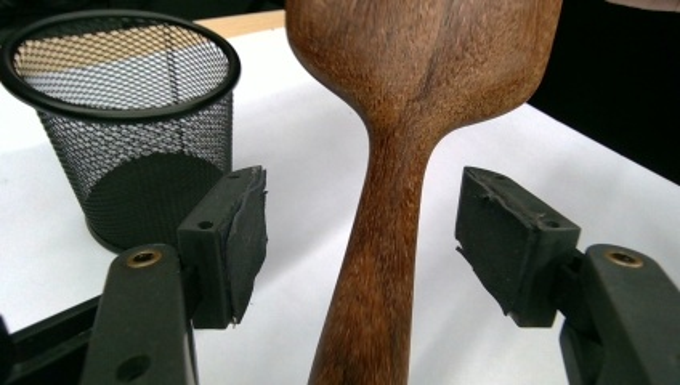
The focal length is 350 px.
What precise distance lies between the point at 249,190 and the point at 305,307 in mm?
122

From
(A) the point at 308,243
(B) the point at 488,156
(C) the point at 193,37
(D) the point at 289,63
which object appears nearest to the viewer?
(C) the point at 193,37

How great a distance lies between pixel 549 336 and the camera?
21.3cm

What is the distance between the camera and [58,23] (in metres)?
0.155

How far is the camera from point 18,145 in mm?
226

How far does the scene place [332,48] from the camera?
3.78 inches

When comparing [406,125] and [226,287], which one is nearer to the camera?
[226,287]

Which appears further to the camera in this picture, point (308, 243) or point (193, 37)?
point (308, 243)

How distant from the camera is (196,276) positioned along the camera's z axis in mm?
72

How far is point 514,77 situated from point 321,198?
16.7 cm

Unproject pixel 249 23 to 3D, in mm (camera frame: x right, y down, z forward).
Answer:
(-124, -231, 472)

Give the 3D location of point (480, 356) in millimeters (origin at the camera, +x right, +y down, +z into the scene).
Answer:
(79, 92, 194)

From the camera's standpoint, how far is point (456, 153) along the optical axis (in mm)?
326

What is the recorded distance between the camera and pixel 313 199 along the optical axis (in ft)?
0.814

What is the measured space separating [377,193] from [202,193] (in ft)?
0.376

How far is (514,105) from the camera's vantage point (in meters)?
0.105

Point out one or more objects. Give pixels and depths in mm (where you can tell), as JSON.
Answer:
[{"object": "mesh cup", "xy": [127, 121]}, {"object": "handle", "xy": [385, 223], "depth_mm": 95}]

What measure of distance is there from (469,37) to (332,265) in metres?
0.152
